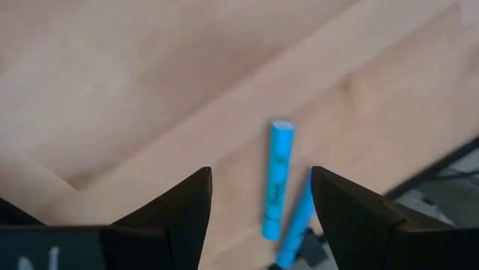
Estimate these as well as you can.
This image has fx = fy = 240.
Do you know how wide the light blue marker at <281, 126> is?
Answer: approximately 17 mm
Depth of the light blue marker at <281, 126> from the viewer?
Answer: approximately 195 mm
